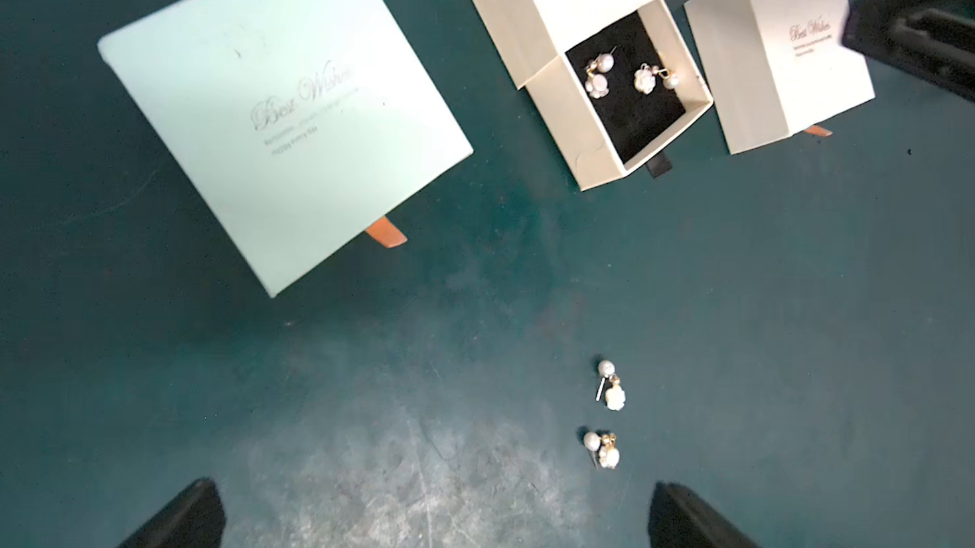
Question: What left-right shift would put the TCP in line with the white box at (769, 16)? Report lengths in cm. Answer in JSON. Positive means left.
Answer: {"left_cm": -18}

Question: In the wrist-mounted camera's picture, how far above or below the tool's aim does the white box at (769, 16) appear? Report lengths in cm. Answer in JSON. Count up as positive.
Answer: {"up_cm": 9}

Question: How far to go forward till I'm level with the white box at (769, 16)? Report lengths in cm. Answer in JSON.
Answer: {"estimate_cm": 21}

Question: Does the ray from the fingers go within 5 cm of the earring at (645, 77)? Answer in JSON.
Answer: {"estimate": false}

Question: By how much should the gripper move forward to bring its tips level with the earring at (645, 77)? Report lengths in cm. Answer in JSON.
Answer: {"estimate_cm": 18}

